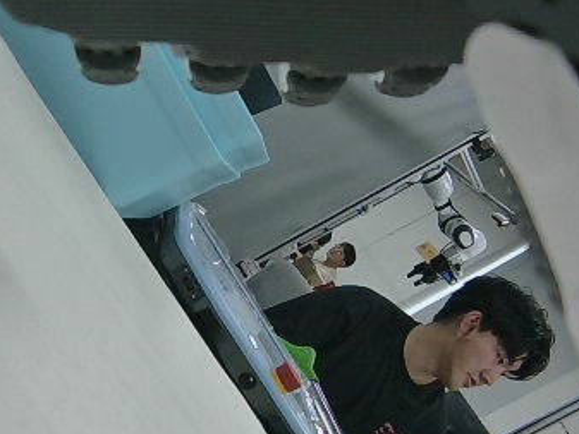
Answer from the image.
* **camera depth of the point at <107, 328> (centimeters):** 40
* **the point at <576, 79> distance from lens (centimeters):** 8
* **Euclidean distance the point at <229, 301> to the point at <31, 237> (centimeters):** 39
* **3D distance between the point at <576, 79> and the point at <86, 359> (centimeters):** 30
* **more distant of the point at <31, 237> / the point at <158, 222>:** point at <158, 222>
